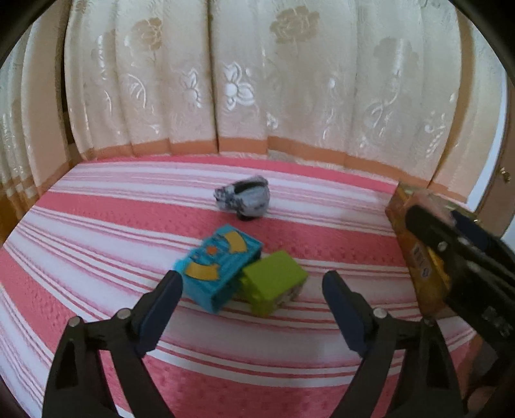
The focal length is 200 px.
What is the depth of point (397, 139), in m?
0.292
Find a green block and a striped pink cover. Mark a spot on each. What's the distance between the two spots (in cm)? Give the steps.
Green block: pixel (272, 280), depth ≈ 13.1 cm
Striped pink cover: pixel (106, 232), depth ≈ 19.0 cm
Difference across the image ≈ 19.2 cm
Depth difference = 19.0 - 13.1 = 5.9 cm
Distance = sqrt(difference across the image^2 + depth difference^2) = sqrt(19.2^2 + 5.9^2) = 20.1 cm
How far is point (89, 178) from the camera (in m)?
0.289
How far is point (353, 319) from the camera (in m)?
0.069
